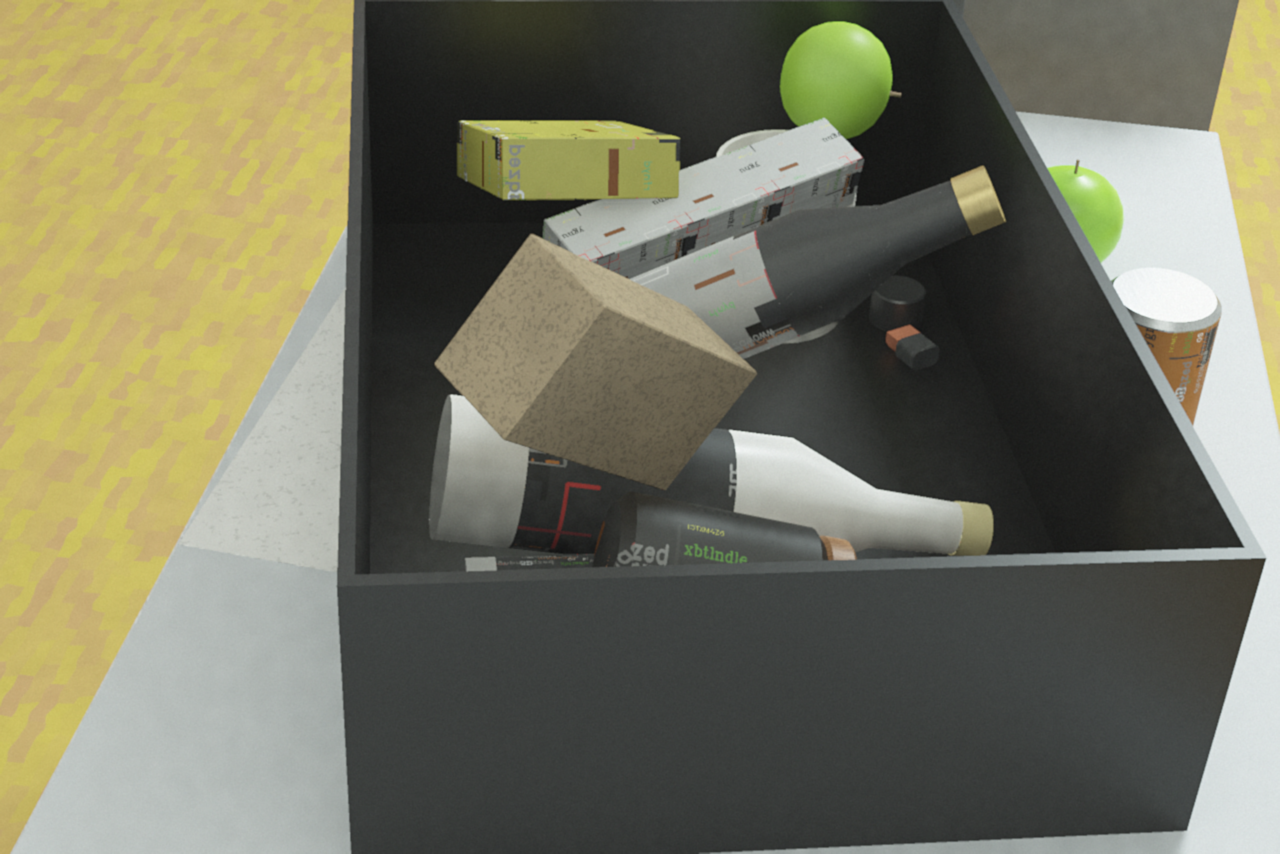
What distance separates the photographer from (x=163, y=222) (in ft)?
9.71

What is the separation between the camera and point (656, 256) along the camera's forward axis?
1.17m

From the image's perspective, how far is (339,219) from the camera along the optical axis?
117.81 inches

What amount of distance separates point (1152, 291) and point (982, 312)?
0.15 meters

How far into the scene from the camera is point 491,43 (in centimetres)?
133.5

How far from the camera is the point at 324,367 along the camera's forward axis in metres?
1.26

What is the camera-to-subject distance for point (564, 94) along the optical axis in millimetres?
1362

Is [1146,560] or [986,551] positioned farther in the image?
[986,551]

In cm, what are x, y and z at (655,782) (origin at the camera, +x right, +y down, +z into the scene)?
(0.7, 16.2, 91.4)

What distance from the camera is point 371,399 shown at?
1230 millimetres

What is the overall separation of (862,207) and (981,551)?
0.696 ft

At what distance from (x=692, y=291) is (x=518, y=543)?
6.29 inches

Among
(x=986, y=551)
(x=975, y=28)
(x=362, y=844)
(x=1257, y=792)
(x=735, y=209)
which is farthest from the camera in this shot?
(x=975, y=28)

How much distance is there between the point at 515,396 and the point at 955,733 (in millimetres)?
253

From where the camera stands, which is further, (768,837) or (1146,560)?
(768,837)

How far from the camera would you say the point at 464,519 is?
1.02 meters

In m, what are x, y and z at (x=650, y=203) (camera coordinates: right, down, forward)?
(0.006, -0.130, 1.169)
